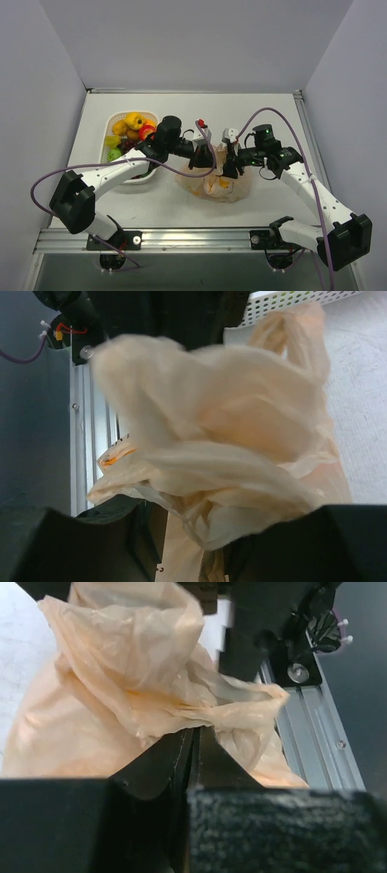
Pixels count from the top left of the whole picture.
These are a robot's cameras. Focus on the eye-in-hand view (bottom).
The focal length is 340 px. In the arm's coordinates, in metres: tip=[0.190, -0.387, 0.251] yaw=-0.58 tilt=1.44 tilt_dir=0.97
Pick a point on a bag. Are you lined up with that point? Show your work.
Bag: pixel (130, 669)
Spot straight below the gripper: (194, 720)
Offset right in the image ≈ -0.026 m
Offset up in the image ≈ 0.002 m
Image right, in the arm's axes = (cos(yaw), sin(yaw)) = (cos(-0.58), sin(-0.58)) = (0.836, -0.548)
Image up, in the arm's axes = (-sin(yaw), cos(yaw)) = (0.548, 0.836)
Move = offset right × image right + offset up × image up = -0.026 × (0.836, -0.548) + 0.002 × (0.548, 0.836) = (-0.021, 0.016) m
New position = tip + move = (0.190, -0.387) + (-0.021, 0.016) = (0.169, -0.371) m
Length of the move = √((-0.021)² + 0.016²) = 0.026 m
Lined up (within 0.02 m)? 0.026 ≥ 0.02, so no
